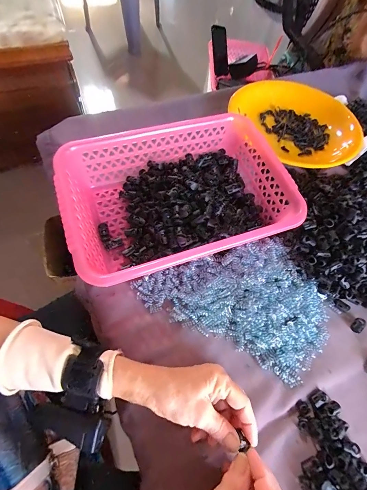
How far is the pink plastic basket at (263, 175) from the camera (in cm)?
37.5
